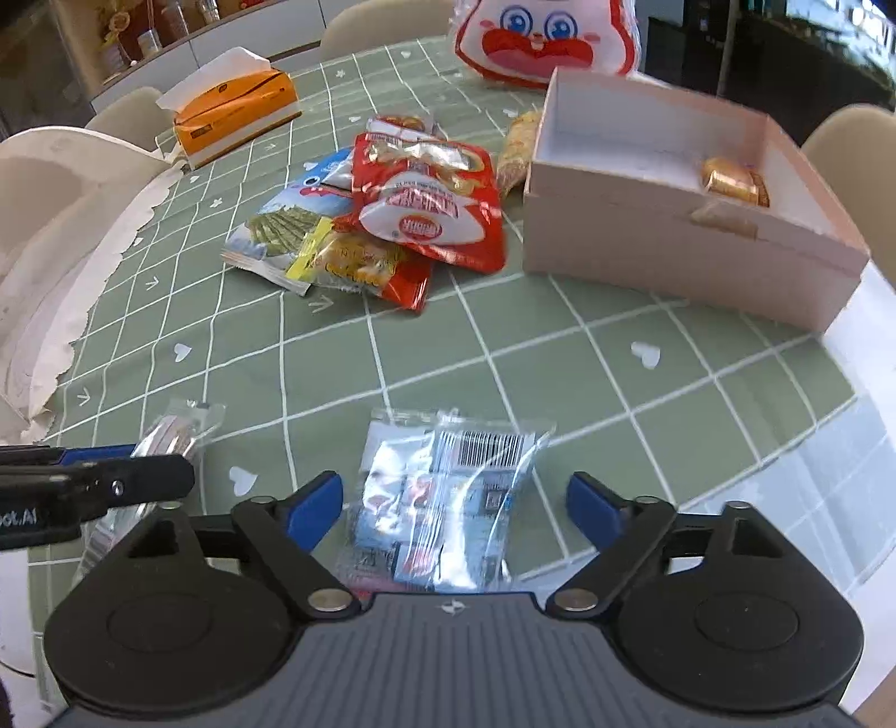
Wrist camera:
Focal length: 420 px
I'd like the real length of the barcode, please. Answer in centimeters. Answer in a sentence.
In real life, the barcode is about 3.3 centimetres long.
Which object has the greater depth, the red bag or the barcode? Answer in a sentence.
Given the red bag and the barcode, the farther one from the lens is the red bag.
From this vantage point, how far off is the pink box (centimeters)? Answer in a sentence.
The pink box has a depth from the camera of 17.7 centimetres.
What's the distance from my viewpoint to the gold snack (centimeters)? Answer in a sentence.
The camera sees the gold snack at a depth of 24.1 centimetres.
